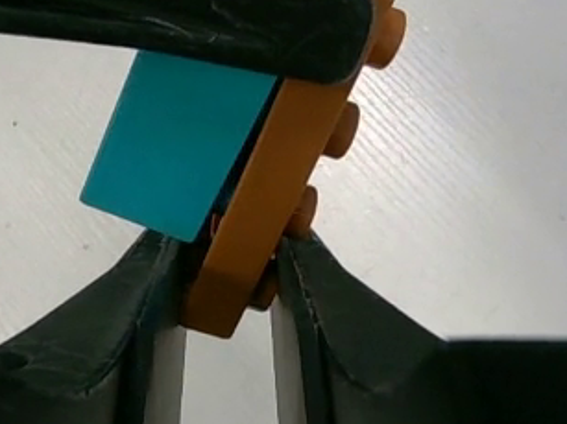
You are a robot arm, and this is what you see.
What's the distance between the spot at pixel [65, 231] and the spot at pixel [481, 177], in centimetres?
Approximately 18.6 centimetres.
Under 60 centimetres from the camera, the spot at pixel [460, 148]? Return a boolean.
True
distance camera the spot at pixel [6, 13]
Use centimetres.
Looks like 7.9 centimetres.
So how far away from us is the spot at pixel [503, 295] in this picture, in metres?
About 0.313 metres.
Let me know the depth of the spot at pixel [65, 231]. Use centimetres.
Roughly 32.9 centimetres.
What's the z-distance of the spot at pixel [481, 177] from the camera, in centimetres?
I'd estimate 32.1 centimetres.
